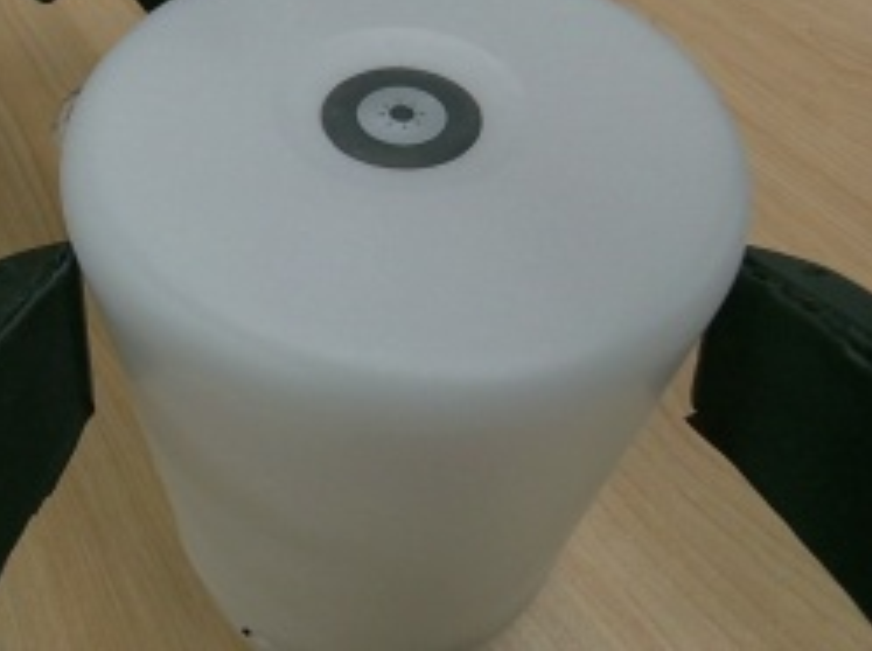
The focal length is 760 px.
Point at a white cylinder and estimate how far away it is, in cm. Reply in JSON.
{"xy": [404, 169], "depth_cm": 7.9}
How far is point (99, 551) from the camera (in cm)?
17.5
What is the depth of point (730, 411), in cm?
8.9
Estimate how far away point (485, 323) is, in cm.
6.8
